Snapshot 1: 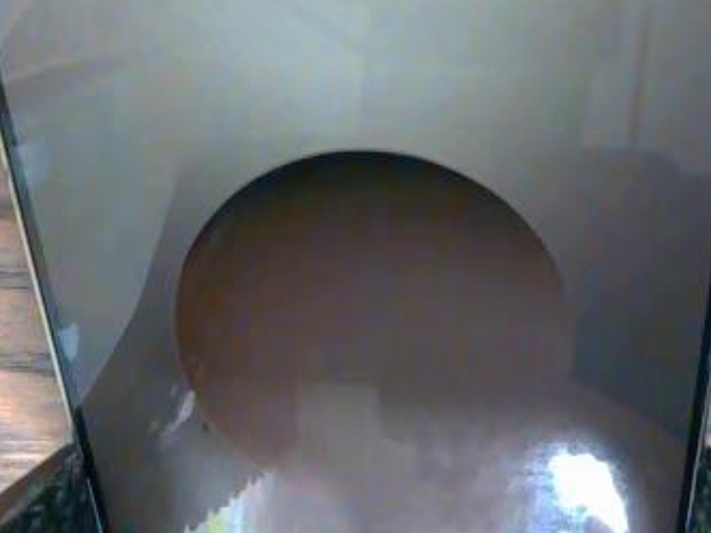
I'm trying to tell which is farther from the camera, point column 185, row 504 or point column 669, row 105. point column 185, row 504
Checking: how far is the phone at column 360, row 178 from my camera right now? roughly 7.7 cm
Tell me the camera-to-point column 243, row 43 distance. roughly 7.1 cm
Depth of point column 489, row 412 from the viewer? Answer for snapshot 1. roughly 8.6 cm
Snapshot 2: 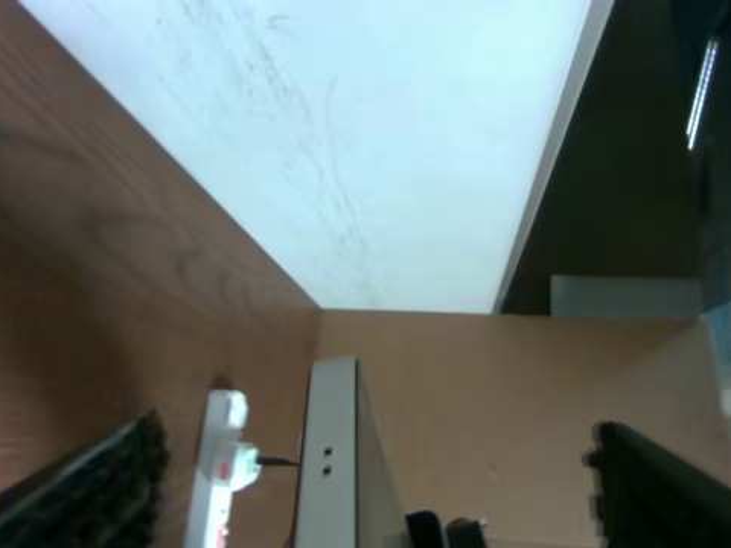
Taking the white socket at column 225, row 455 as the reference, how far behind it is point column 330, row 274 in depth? roughly 29.0 cm
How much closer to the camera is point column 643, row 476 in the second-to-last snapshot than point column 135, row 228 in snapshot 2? 36.0 cm
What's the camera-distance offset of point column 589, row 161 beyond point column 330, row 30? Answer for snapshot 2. roughly 21.0 cm
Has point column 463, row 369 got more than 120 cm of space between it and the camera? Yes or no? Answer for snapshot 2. no
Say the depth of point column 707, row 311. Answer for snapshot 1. roughly 7.8 cm
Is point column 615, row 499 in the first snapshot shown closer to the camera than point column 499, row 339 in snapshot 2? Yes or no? yes
